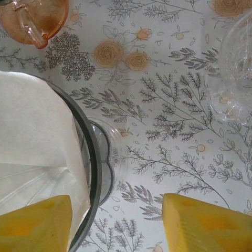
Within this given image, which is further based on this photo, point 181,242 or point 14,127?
point 14,127

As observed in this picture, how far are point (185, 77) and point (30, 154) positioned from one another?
208mm

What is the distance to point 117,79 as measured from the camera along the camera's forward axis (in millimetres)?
276

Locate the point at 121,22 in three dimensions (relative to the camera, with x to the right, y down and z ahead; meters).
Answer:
(-0.006, -0.145, 0.285)

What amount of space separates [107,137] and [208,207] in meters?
0.199

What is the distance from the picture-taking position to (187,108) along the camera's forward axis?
0.862ft

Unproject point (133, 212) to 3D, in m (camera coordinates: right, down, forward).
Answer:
(0.009, 0.108, 0.255)

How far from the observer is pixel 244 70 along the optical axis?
258 millimetres

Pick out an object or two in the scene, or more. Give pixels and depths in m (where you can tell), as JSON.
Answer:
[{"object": "filter", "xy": [2, 115], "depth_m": 0.115}, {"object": "amber glass cup", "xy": [31, 15]}]

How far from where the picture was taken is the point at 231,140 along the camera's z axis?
0.253 metres

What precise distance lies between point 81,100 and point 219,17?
8.34 inches

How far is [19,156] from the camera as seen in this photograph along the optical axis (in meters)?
0.139

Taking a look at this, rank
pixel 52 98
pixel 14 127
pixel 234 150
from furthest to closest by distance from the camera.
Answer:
pixel 234 150 > pixel 14 127 > pixel 52 98

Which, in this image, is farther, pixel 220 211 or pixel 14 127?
pixel 14 127

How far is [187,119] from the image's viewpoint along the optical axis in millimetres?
261

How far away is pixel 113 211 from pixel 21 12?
0.846ft

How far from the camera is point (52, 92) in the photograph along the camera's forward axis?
0.095 metres

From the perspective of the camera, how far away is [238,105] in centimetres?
25.6
